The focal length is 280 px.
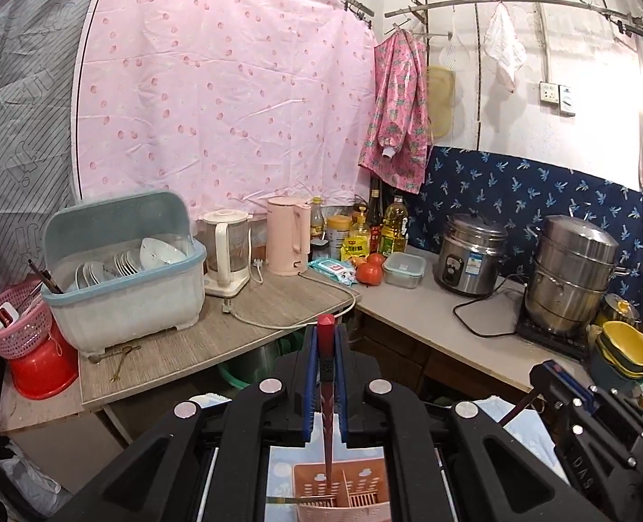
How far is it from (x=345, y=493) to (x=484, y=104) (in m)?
1.41

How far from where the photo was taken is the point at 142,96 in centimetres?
53.1

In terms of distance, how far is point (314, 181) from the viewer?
1.10 metres

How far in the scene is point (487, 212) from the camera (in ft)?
3.31

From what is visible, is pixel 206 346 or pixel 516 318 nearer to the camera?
pixel 206 346

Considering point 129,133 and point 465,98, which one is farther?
point 465,98

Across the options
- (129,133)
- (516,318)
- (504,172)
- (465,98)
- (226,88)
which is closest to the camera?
(129,133)

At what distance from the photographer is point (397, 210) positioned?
1075 mm

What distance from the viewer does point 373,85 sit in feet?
3.60

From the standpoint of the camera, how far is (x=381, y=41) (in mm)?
1047

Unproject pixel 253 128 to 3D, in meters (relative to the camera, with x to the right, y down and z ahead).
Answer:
(-0.221, -0.428, 0.816)

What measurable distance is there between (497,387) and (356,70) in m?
1.31

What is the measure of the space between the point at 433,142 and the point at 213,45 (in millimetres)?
1020

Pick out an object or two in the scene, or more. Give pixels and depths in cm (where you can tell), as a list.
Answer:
- blue dotted tablecloth [282, 472]: 35.6 cm
- dark patterned shaft [326, 400]
- pink perforated plastic utensil holder [343, 504]

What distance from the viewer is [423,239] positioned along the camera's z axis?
132.9 centimetres

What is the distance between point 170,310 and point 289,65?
0.87 m

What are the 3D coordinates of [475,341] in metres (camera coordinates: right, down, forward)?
(0.426, 0.223, 0.665)

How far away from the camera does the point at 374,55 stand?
3.441ft
